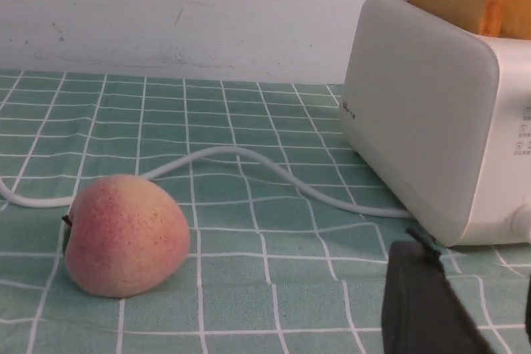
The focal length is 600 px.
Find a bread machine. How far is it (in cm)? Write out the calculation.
Location: (480, 114)
Endpoints: (448, 245), (494, 37)
Size in pixels = √((494 - 448)² + (245 - 37)²) = 213 px
Physical size ≈ 15.3 cm
Distance from the camera = focal length × physical size / size in pixels = 600 × 15.3 / 213 = 43.1 cm
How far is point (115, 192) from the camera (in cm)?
34.7
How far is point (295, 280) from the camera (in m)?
0.402
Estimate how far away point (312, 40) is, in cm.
77.4
